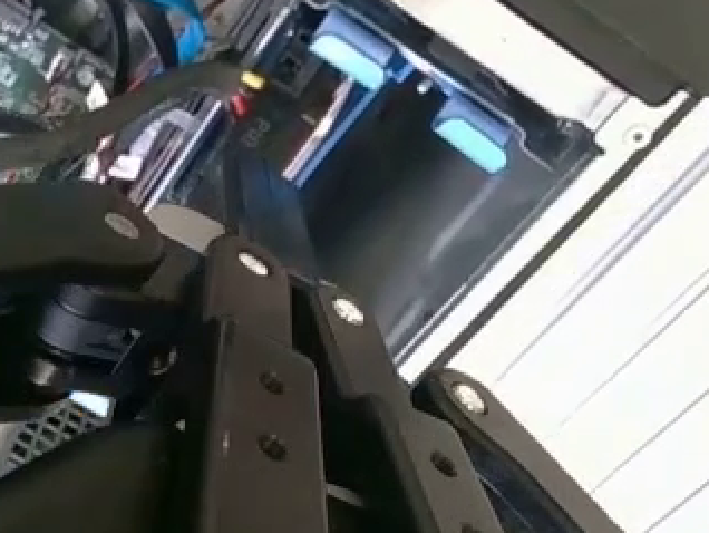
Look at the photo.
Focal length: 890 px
| farther item, the surface at (502,237) vs the surface at (451,460) | The surface at (502,237) |
| the surface at (85,507) depth | 7.5 centimetres |
| the surface at (261,103) camera distance | 19.0 centimetres |
